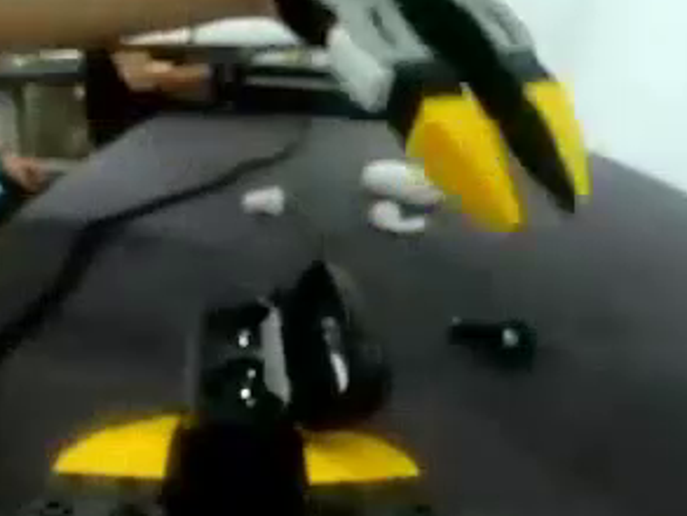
Q1. Which has the larger distance to the camera, the spot at (186, 120) or the spot at (111, 158)?
A1. The spot at (186, 120).

Q2. Camera distance of the spot at (165, 453)? Round it.
A2. Roughly 9 cm.

Q3. What's the range from the camera to the spot at (85, 409)? Round it.
A3. Roughly 12 cm.

Q4. What distance is there between the spot at (165, 453) and the spot at (1, 413)? Round it.
A4. Roughly 6 cm.

Q5. Guess how far the spot at (134, 242) is from the lens. Round it.
A5. Roughly 23 cm.

